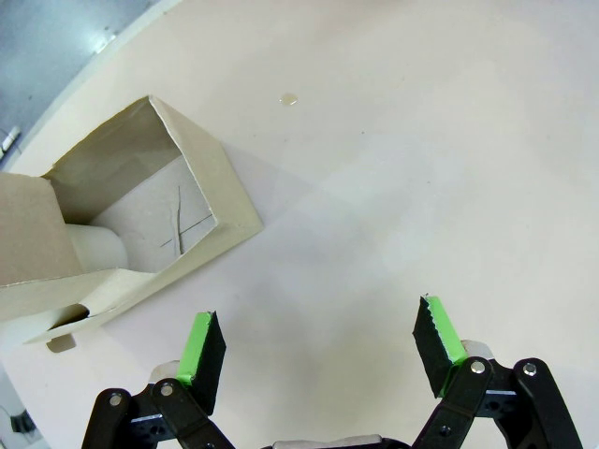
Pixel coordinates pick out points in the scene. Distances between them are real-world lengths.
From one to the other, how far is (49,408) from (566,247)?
534 mm

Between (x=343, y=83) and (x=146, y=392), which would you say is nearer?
(x=146, y=392)

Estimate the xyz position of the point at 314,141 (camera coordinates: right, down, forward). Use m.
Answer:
(0.011, -0.065, 0.244)

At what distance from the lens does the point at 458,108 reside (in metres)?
0.231

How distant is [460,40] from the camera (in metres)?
0.233

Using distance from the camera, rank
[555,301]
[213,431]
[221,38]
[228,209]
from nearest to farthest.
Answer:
1. [213,431]
2. [228,209]
3. [555,301]
4. [221,38]

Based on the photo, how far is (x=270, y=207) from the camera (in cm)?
24.6

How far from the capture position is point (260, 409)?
23.8 centimetres

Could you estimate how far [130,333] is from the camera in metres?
0.256

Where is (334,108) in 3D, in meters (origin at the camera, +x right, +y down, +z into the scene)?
(0.027, -0.091, 0.244)

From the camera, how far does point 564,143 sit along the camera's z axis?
0.713ft

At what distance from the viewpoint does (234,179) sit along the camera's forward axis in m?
0.238

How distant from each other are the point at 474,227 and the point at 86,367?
35.9 cm

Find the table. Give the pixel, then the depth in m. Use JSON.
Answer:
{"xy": [421, 187], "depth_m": 0.233}

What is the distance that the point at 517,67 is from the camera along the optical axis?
226mm

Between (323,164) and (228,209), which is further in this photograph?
(323,164)

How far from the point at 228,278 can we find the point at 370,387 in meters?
0.134

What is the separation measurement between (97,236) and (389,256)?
8.79 inches
